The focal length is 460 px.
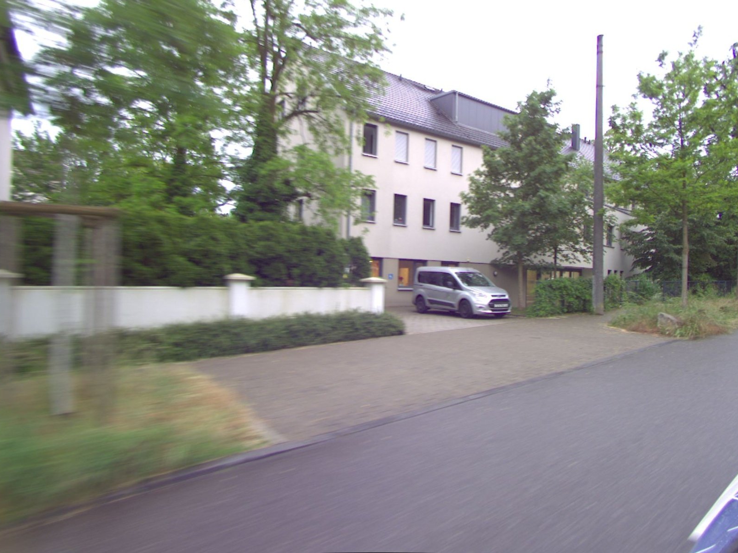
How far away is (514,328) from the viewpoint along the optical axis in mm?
12520

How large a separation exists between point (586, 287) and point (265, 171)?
1297cm

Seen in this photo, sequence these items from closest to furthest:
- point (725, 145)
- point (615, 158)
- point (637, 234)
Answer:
point (725, 145), point (615, 158), point (637, 234)

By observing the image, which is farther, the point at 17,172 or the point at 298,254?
the point at 17,172

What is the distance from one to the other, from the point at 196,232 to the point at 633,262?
106 feet

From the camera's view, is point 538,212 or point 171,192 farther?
point 538,212

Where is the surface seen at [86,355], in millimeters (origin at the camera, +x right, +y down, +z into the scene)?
(-4112, 1100, 6766)

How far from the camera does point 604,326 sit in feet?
44.3

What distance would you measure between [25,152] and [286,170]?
659 inches

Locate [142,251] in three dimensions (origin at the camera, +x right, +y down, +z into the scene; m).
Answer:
(-4.07, -0.43, 8.32)

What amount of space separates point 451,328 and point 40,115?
1027 centimetres

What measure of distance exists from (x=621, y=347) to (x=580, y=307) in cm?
885

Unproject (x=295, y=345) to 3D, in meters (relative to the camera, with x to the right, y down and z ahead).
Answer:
(-1.46, 1.32, 9.18)

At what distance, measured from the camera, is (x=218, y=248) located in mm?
9193

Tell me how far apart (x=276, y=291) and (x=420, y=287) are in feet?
30.2

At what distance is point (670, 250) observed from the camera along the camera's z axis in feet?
90.4

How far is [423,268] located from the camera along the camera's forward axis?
60.3ft

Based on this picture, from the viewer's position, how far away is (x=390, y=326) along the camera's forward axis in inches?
436

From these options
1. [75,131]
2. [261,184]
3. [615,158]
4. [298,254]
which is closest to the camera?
[75,131]

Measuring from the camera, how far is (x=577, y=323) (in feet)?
46.1

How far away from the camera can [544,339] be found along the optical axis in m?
10.7

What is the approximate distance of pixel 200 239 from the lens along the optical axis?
8990 mm

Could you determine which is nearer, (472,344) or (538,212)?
(472,344)
